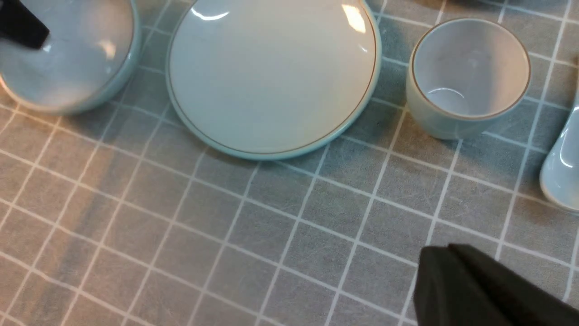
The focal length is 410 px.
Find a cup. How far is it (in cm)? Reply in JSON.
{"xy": [469, 67], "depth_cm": 30.6}
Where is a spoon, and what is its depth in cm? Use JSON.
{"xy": [559, 171], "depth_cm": 30.1}
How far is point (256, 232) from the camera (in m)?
0.327
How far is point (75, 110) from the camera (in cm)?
35.8
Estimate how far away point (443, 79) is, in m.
0.328
